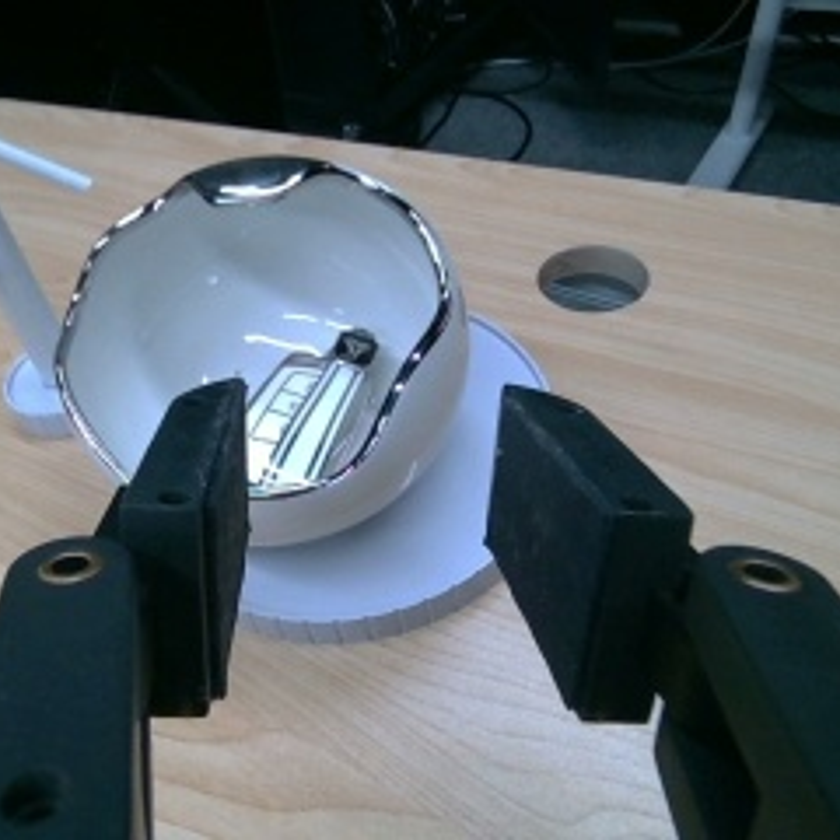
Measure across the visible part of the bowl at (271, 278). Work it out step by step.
Actual size ≈ 13.5 cm
Edges: (91, 253), (446, 426)
Size in the image = √((446 − 91)² + (426 − 253)²) = 395 px
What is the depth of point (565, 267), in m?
0.380
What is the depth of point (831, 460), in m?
0.272
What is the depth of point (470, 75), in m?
1.821
